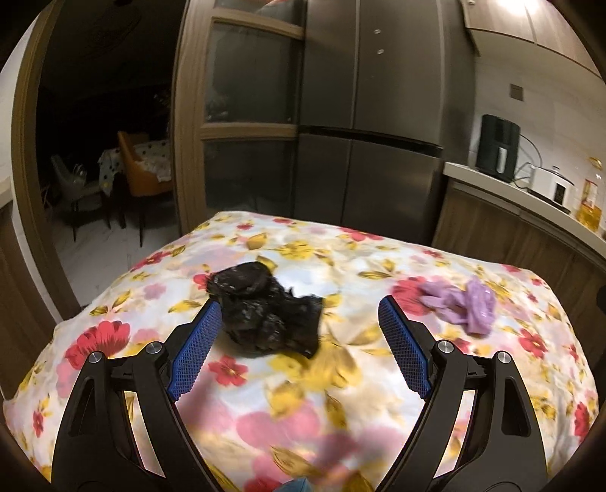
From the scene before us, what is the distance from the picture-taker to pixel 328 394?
148 mm

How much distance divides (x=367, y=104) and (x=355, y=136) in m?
0.147

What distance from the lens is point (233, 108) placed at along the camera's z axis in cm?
92.1

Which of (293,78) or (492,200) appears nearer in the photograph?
(492,200)

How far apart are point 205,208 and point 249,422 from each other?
101.2cm

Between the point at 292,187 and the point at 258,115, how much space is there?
44.3 cm

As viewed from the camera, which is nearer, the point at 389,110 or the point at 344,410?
the point at 344,410

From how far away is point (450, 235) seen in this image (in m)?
0.775

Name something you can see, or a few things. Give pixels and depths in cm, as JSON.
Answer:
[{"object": "crumpled purple plastic bag", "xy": [466, 306], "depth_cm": 21.3}, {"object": "crumpled black plastic bag", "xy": [265, 306], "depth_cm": 16.9}, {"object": "floral tablecloth", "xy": [341, 397], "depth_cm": 14.5}, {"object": "grey fridge", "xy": [378, 151], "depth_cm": 79.1}]

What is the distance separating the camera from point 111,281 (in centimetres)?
108.5

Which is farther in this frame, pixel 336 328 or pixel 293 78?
pixel 293 78

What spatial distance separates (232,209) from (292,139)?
49.6 centimetres

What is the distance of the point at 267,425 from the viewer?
0.120 meters

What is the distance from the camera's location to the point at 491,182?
582mm

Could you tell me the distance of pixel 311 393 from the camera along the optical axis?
14.8cm

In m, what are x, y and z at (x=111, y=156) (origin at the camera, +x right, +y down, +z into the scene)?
(-1.637, -0.734, 1.394)

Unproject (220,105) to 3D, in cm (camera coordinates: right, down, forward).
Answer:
(-36.0, -61.4, 86.6)

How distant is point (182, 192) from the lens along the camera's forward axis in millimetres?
899
